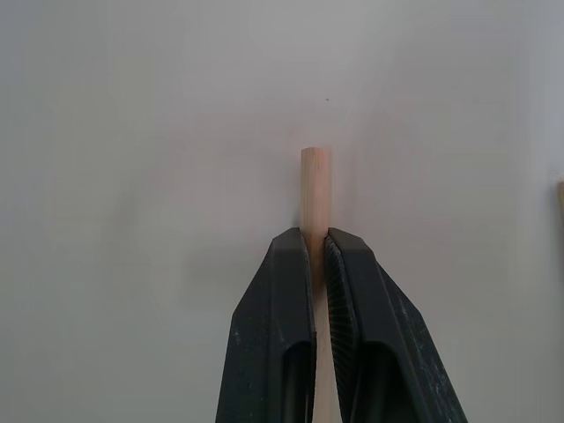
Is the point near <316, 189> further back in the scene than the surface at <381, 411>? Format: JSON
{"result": true}
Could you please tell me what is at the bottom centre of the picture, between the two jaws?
A thin wooden stick
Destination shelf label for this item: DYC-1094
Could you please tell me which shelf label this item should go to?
The item should go to the shelf labelled DYC-1094.
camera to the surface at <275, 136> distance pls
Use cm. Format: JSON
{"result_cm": 10.7}
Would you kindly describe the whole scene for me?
Two black gripper jaws reach in from the bottom of the view, with a thin, light brown wooden stick between them. The background is a plain, pale grey surface with a small dark speck on it. Part of another brownish object is just visible at the right edge.
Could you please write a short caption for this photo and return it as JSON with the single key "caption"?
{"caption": "A black gripper around a thin wooden stick above a plain pale grey surface"}
